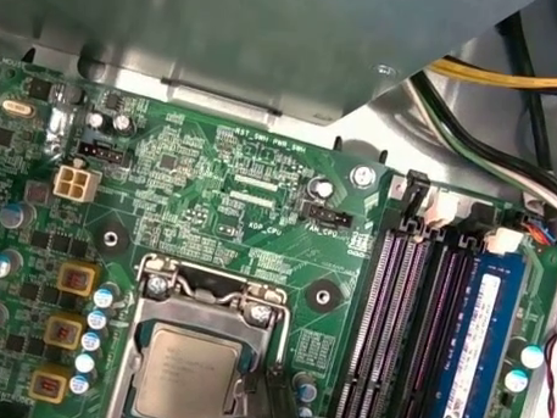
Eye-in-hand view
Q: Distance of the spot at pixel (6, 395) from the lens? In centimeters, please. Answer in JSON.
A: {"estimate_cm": 15.8}
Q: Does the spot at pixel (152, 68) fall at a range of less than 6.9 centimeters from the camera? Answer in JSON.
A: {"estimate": false}
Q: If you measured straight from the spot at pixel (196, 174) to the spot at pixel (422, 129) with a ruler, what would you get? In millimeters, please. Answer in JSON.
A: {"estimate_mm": 84}
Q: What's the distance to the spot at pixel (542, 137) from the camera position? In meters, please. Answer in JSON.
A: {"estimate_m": 0.185}
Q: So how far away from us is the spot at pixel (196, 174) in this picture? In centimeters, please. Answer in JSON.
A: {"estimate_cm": 16.4}
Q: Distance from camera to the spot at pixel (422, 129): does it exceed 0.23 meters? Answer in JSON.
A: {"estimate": false}
